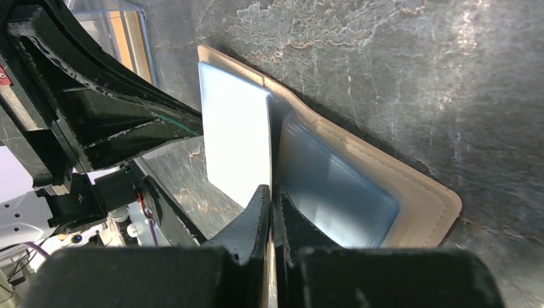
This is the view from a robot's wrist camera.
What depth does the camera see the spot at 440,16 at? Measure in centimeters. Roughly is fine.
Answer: 8 cm or so.
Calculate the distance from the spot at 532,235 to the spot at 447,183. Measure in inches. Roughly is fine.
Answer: Around 1 in.
